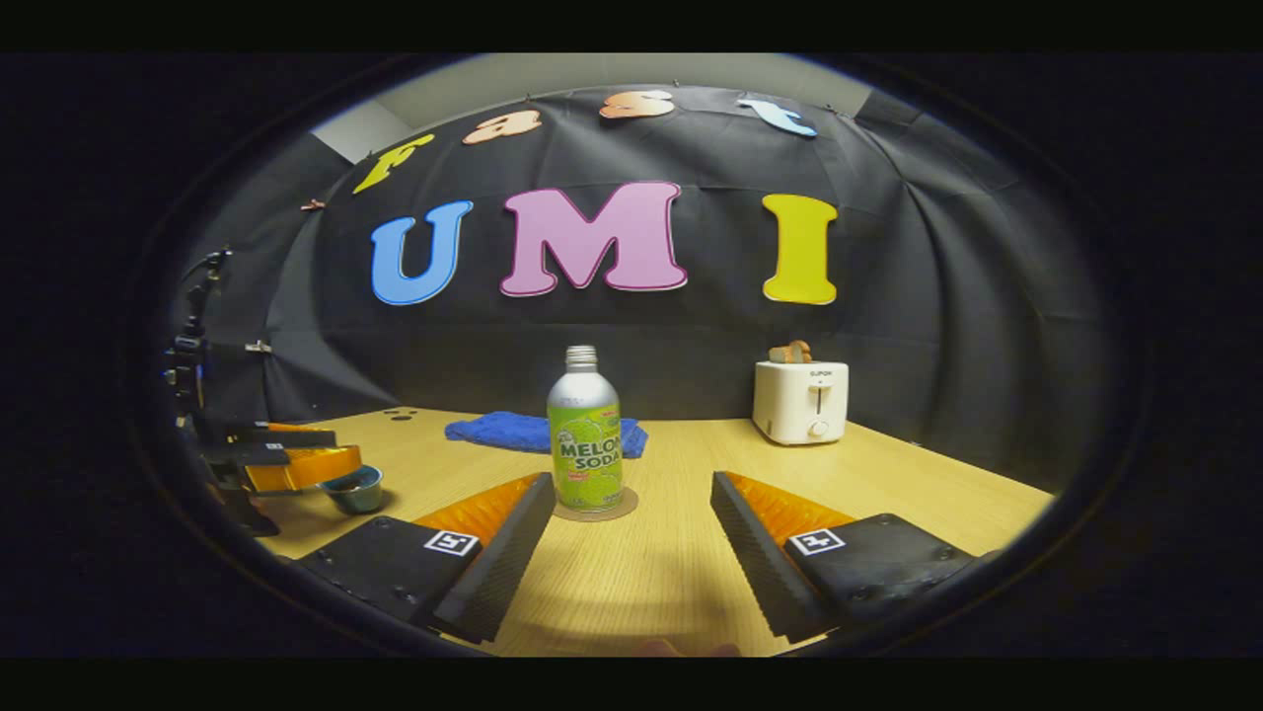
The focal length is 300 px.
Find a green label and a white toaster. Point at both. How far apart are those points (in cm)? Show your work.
Green label: pixel (585, 428), depth: about 24.0 cm
White toaster: pixel (800, 388), depth: about 38.4 cm
Gap in the image plane: about 28.5 cm
Depth gap = 38.4 - 24.0 = 14.4 cm
Straight-line distance = sqrt(gap in the image plane^2 + depth gap^2) = sqrt(28.5^2 + 14.4^2) = 31.9 cm
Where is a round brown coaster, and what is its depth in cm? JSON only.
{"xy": [629, 502], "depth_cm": 27.5}
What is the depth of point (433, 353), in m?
0.575
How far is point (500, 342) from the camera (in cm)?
56.4
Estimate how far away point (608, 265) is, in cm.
51.3
